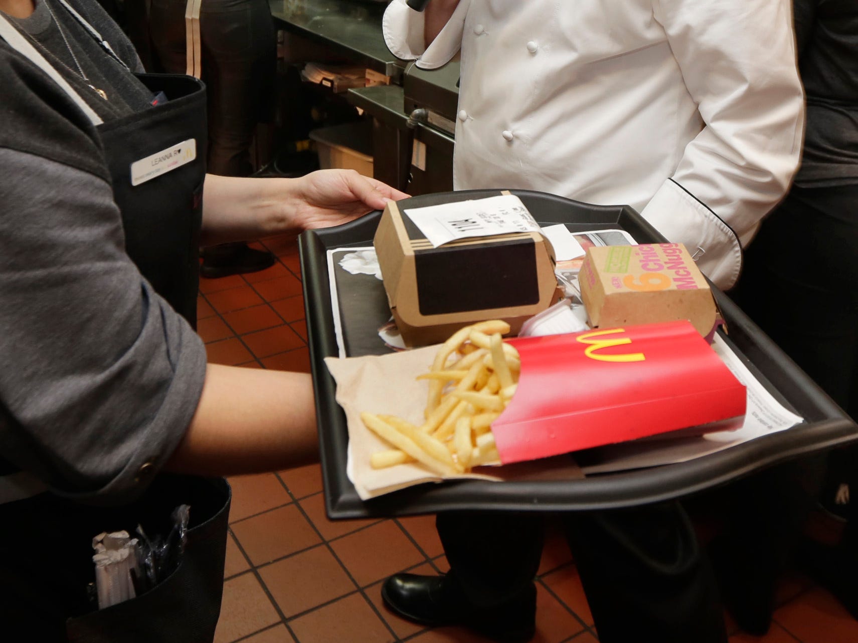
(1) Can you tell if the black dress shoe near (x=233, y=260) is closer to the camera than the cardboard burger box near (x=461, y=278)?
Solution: No
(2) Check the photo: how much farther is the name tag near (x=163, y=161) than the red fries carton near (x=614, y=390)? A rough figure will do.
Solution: Roughly 11 cm farther from the camera.
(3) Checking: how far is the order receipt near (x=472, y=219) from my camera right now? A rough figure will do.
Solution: That's 80 cm.
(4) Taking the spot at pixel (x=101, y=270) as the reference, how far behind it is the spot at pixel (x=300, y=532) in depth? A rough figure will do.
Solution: Something like 78 cm.
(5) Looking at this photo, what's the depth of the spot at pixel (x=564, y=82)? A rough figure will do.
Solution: It's 103 cm away.
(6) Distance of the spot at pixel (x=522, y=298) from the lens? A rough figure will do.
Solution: The camera is 77 cm from the spot at pixel (x=522, y=298).
